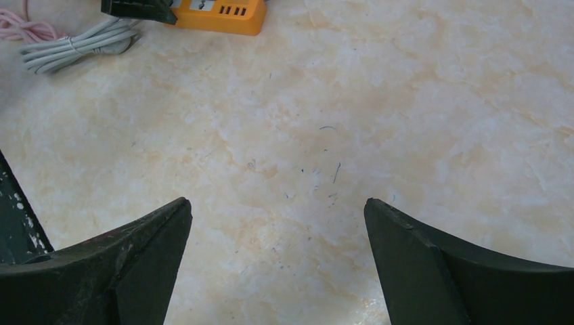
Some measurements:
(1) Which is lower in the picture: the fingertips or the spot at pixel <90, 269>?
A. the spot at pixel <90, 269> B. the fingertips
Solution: A
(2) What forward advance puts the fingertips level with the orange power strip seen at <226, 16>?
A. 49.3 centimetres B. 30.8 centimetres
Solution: B
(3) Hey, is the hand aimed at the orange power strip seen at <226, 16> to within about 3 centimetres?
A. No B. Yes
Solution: A
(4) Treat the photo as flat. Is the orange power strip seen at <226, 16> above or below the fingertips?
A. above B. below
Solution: A
